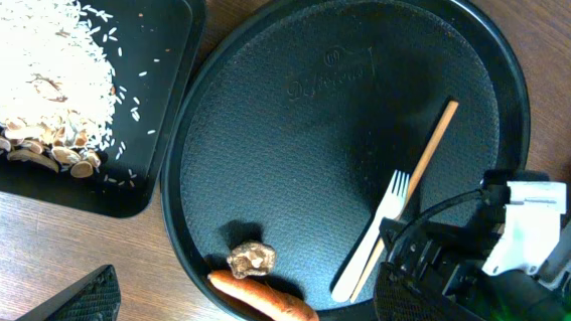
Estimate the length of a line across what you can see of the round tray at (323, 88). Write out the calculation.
Actual size ~ 35.1 cm
Edge pixels: (199, 288), (468, 3)
Size in pixels = sqrt((468 - 199)**2 + (288 - 3)**2) = 392 px
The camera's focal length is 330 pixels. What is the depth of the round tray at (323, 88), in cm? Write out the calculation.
Depth = focal length * actual size / size in pixels = 330 * 35.1 / 392 = 29.5 cm
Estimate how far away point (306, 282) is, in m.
0.359
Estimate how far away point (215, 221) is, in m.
0.318
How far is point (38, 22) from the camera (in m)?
0.237
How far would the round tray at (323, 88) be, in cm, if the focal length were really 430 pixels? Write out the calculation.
Depth = focal length * actual size / size in pixels = 430 * 35.1 / 392 = 38.5 cm
